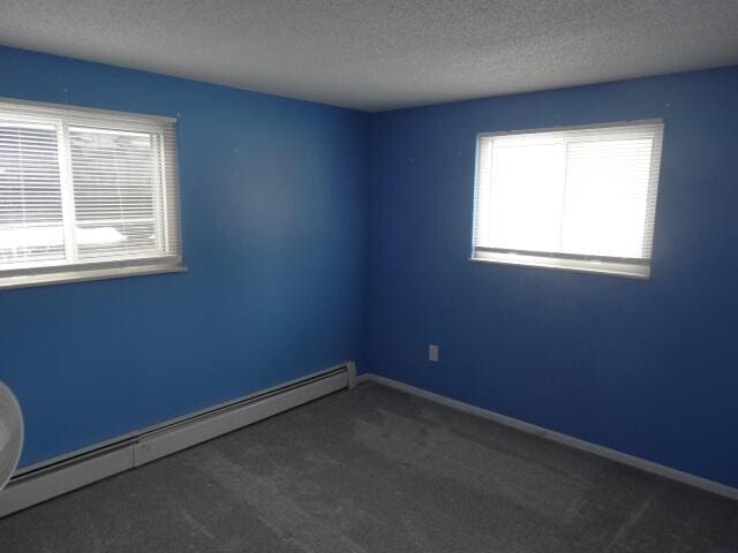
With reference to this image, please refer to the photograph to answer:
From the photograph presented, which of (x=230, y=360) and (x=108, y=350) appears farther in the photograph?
(x=230, y=360)

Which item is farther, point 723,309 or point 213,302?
point 213,302

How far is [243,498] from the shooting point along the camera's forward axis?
96.4 inches

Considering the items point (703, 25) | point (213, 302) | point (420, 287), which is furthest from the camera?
point (420, 287)

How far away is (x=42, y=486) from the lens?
93.0 inches

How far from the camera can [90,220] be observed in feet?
8.27

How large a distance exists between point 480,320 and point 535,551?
1.56 meters

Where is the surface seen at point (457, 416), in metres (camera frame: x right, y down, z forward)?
(0.62, 0.99, 3.44)

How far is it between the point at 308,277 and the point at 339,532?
182 cm

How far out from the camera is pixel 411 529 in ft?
7.41

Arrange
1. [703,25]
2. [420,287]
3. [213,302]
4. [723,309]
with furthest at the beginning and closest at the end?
[420,287], [213,302], [723,309], [703,25]

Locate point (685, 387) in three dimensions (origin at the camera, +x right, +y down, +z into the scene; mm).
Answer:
(1690, 594, 2598)

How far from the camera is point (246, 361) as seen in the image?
326cm

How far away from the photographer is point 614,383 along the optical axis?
2.83m

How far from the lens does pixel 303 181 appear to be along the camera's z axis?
3.44m

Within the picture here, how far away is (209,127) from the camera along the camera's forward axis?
2861 millimetres

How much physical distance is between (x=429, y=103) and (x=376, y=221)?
1005 millimetres

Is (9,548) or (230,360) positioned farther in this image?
(230,360)

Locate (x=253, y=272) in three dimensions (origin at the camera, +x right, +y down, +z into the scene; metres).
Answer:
(-0.77, -0.03, 3.23)

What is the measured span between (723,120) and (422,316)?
7.10 feet

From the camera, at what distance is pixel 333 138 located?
11.8ft

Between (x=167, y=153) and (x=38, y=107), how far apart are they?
638 mm

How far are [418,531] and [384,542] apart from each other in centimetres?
17
